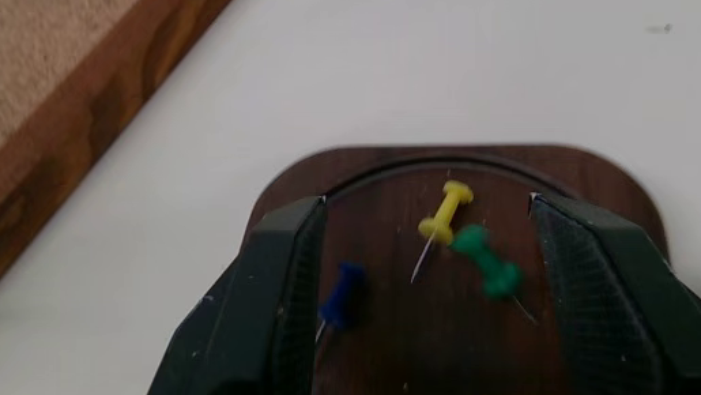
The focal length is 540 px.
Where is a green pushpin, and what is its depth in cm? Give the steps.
Pixel: (500, 274)
Edges: (460, 232), (537, 322)
Size in pixels = sqrt((537 - 460)**2 + (322 - 232)**2) = 118 px
Real size ~ 2.4 cm
Depth = focal length * real size / size in pixels = 540 * 2.4 / 118 = 11.0 cm
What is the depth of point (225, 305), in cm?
6.7
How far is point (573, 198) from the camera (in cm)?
11.3
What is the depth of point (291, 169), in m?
0.131
